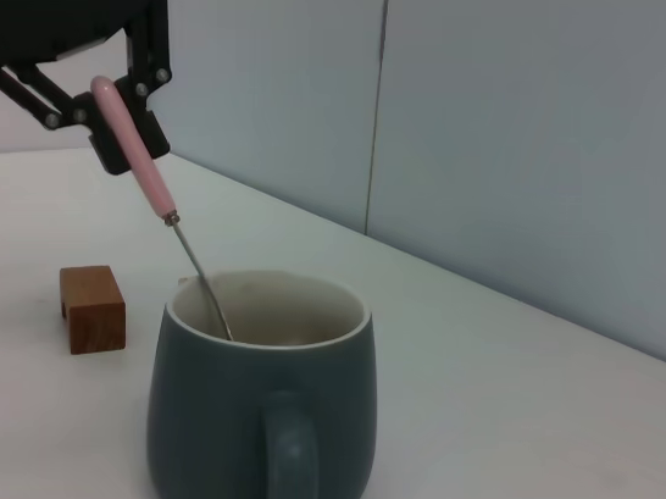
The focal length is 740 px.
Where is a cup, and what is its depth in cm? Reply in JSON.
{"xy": [264, 417], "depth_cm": 24.0}
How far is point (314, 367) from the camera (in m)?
0.249
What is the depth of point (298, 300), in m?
0.316
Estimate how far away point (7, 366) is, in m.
0.392
